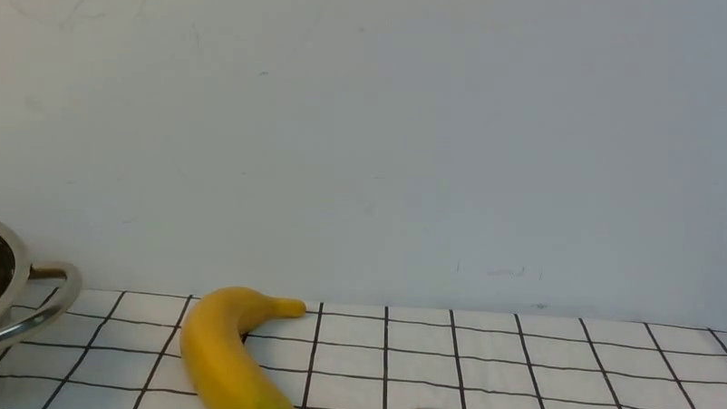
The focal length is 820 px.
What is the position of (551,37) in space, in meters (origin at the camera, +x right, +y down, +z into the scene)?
(0.119, -0.106, 0.544)

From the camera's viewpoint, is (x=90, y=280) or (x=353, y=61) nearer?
(x=353, y=61)

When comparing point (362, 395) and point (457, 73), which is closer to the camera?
point (362, 395)

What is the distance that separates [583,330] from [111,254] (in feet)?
1.136

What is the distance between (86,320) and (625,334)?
37.8 cm

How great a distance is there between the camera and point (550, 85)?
0.555 meters

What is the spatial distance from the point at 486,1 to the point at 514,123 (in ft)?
0.272

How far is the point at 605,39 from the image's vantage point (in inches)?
21.40

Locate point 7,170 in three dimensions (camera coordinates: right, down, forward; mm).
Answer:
(-251, -25, 571)

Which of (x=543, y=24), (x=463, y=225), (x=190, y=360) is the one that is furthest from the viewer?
(x=463, y=225)

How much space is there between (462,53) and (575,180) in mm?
119

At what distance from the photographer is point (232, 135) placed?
1.861 ft

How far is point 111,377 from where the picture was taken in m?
0.488

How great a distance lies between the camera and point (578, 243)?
59.5cm

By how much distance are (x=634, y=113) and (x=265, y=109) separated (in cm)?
24.4

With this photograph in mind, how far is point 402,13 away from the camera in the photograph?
1.771 ft

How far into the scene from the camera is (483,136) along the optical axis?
568 millimetres

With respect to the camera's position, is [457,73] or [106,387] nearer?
[106,387]

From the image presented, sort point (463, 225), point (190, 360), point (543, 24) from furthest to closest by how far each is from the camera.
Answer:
point (463, 225) → point (543, 24) → point (190, 360)

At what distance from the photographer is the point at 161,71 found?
0.551 m

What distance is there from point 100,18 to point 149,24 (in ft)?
0.105

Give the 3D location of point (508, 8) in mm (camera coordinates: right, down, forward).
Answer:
(90, -123, 537)

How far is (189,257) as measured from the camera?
0.598 m
